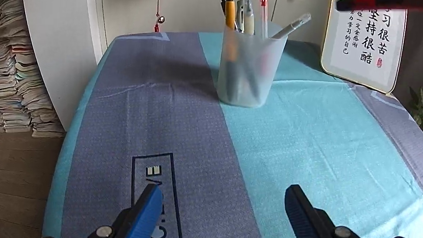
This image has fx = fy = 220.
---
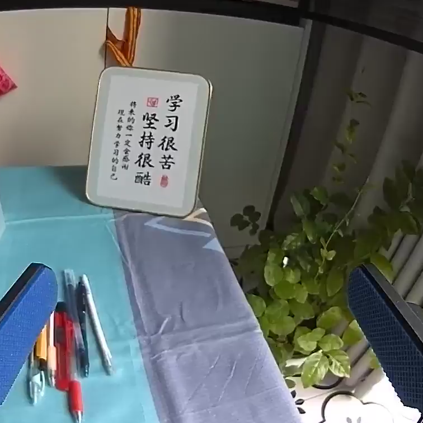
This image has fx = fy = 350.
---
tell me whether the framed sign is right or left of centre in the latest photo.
Left.
